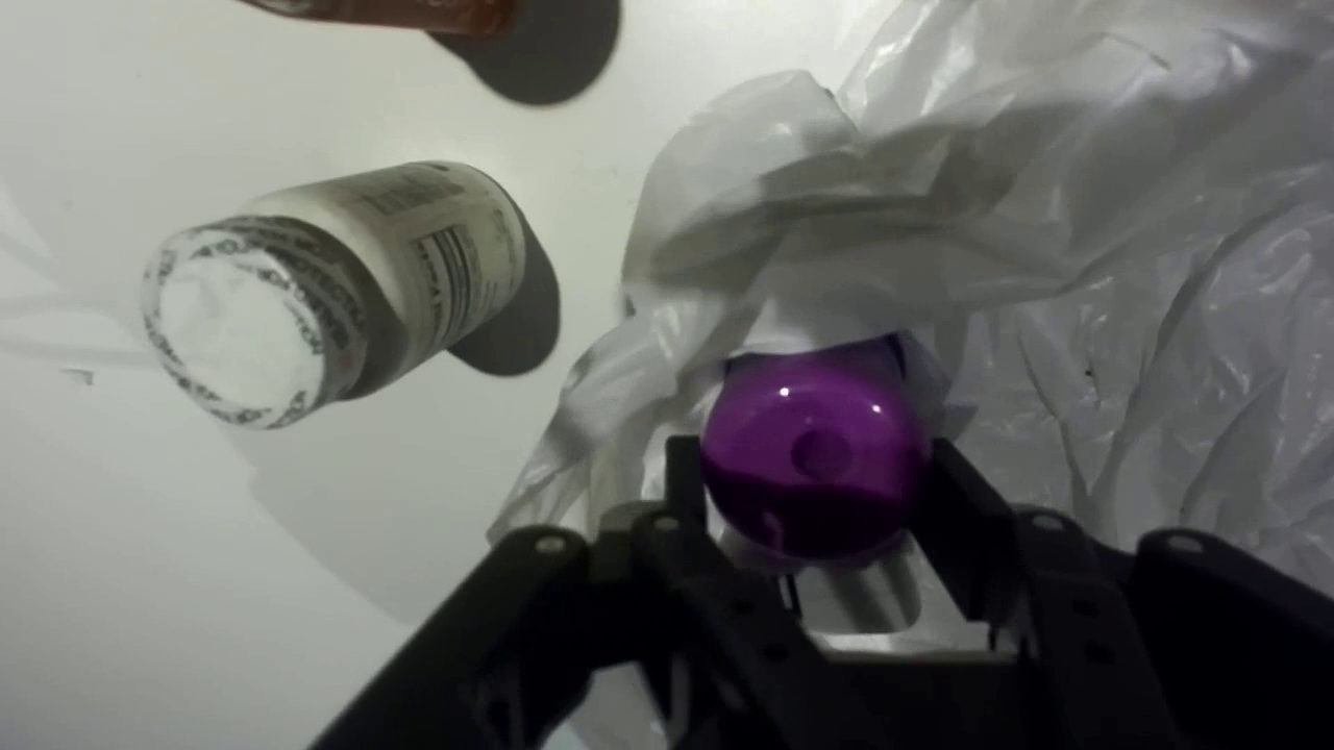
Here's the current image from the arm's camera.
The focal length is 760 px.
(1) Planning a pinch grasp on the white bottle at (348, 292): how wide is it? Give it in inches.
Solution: That'd be about 1.7 inches.
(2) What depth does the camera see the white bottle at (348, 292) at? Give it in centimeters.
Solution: The camera is 14.4 centimeters from the white bottle at (348, 292).
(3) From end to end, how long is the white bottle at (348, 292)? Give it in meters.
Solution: Estimated 0.091 meters.
